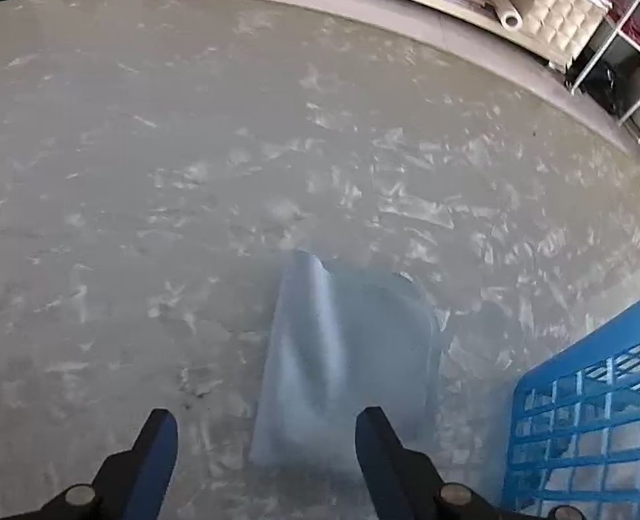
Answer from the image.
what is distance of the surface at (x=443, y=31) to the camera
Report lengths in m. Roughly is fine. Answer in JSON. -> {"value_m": 1.19}
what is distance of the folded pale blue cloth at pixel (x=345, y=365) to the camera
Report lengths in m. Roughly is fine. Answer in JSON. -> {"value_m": 0.14}
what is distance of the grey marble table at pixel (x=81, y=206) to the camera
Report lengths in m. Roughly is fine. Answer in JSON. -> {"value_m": 0.16}
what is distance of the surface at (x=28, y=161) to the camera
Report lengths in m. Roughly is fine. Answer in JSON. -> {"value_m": 0.16}
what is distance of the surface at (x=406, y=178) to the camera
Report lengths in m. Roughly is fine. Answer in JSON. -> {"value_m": 0.20}
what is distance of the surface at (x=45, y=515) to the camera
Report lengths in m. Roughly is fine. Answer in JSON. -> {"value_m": 0.05}
